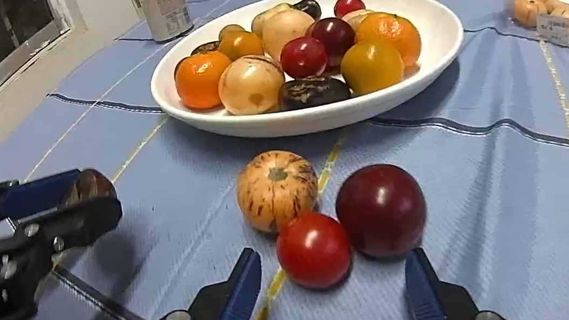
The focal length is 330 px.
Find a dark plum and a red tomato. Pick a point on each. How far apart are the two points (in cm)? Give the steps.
Dark plum: at (381, 210), depth ≈ 12.8 cm
Red tomato: at (314, 249), depth ≈ 12.6 cm
Offset across the image ≈ 3.0 cm
Depth offset = 12.8 − 12.6 = 0.2 cm
Distance = √(offset across the image² + depth offset²) = √(3.0² + 0.2²) = 3.0 cm
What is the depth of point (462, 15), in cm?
32.7
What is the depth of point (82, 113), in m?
0.308
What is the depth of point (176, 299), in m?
0.143
